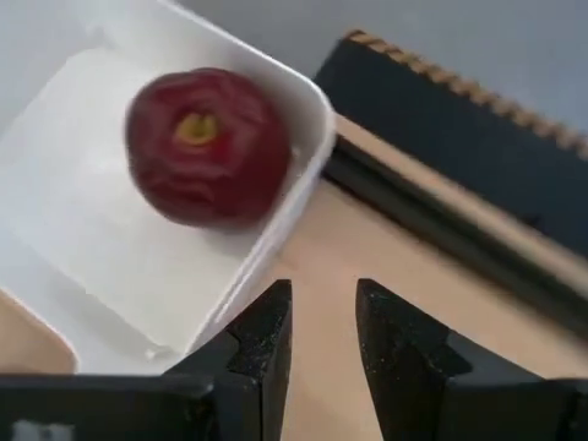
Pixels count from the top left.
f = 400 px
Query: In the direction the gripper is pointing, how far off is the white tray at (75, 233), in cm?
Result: The white tray at (75, 233): 11.7 centimeters.
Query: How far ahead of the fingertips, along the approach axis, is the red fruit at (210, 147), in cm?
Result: Around 5.4 centimeters to go.
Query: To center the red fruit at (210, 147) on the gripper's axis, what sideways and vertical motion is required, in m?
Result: It's 0.039 meters left and 0.032 meters up.
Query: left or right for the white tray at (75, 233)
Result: Left, judging by the image.
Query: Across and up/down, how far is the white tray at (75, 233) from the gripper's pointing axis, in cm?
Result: You'd move 13.2 centimeters left and 2.8 centimeters down.
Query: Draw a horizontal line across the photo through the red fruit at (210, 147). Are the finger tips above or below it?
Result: In the photo, the finger tips are below the red fruit at (210, 147).
